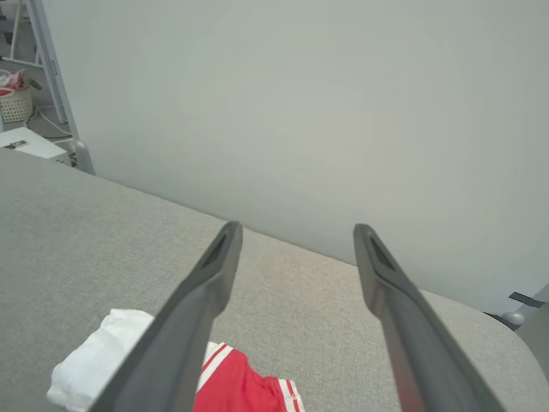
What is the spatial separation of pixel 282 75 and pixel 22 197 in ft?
1.50

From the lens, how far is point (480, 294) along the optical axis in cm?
56.8

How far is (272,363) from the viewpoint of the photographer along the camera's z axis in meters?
0.30

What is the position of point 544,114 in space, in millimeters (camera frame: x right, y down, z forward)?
(379, -128, 364)

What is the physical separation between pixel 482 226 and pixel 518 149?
5.88 inches

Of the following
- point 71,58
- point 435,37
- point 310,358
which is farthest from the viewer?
point 71,58

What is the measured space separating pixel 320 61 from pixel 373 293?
1.466 ft

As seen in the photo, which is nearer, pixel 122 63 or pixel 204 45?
pixel 204 45

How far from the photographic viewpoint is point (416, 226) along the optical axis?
53.9cm

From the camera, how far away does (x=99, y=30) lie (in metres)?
0.58

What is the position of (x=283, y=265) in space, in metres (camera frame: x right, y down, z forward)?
(0.013, 0.089, 0.422)

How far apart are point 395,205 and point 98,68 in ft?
2.34

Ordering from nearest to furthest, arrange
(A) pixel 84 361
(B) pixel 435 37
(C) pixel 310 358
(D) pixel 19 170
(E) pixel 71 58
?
(A) pixel 84 361
(C) pixel 310 358
(B) pixel 435 37
(D) pixel 19 170
(E) pixel 71 58

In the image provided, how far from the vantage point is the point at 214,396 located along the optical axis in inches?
10.05

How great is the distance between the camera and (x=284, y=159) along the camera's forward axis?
0.57 m

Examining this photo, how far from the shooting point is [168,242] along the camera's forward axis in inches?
16.26

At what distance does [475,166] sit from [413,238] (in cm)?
18.1

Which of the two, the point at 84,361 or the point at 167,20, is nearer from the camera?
the point at 84,361

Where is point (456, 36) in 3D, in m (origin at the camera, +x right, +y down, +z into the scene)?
(0.245, -0.229, 0.360)

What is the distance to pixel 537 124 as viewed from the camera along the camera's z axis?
0.37 meters

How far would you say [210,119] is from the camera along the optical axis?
59.4cm

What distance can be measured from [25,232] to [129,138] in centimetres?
40.2
